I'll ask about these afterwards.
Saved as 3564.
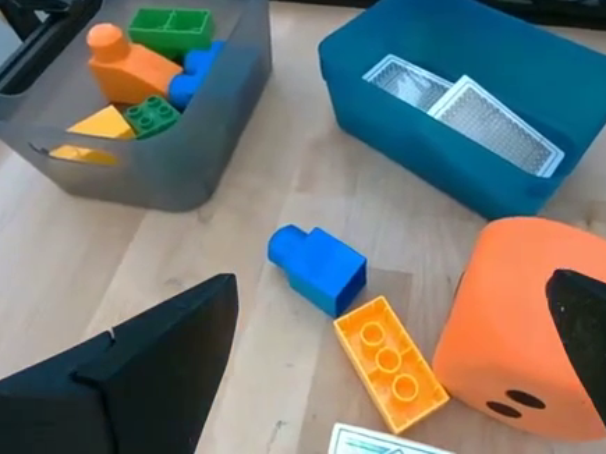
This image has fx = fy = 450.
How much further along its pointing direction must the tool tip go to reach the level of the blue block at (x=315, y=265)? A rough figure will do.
~5 inches

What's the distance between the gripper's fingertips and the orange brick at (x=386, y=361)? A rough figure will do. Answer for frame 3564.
~6 inches

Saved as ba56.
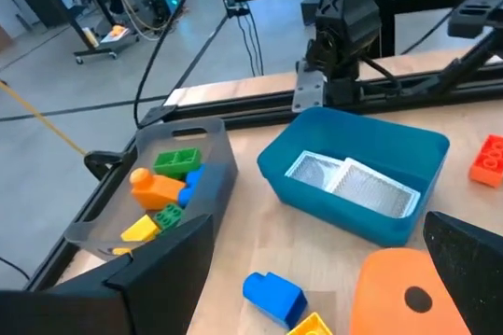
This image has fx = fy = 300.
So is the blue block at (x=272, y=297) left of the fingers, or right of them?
left

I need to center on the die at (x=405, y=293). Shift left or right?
right

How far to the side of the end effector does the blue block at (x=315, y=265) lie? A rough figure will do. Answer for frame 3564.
left by 1 inch

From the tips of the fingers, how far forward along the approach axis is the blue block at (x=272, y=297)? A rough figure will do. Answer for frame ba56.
~5 inches

